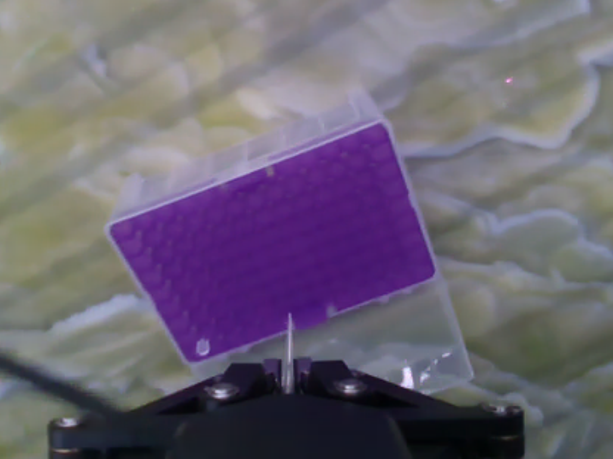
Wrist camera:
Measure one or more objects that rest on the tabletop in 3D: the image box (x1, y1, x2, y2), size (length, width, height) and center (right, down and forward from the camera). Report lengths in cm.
purple pipette tip box: [106, 102, 436, 363], [11.8, 8.0, 4.6], [-1.4, -0.2, 29.7] cm

